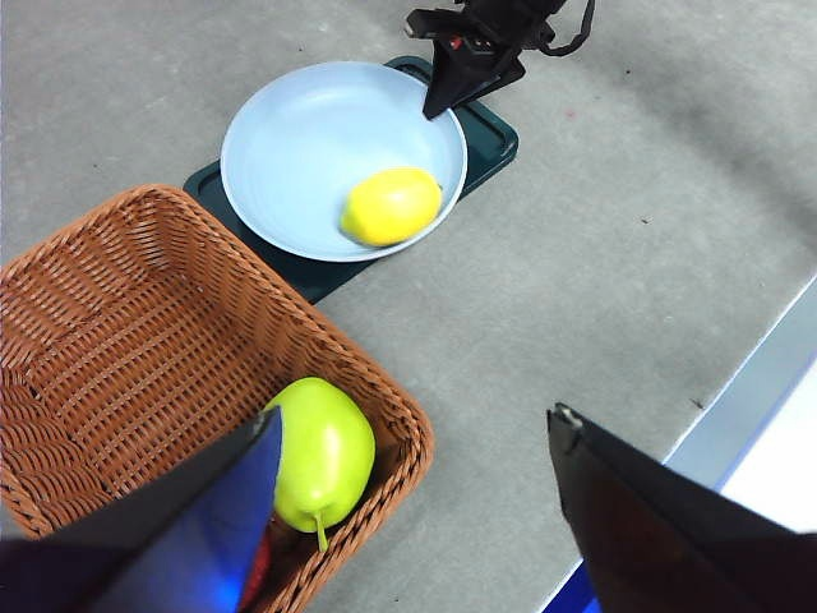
(1) Measured from the gripper's fingertips, which is closer: the yellow lemon or the large green stemmed fruit at pixel (321, 447)?
Solution: the large green stemmed fruit
(2) Which object has the larger distance to the gripper's fingertips, the brown wicker basket at pixel (116, 346) or the black tray at pixel (492, 142)?
Solution: the black tray
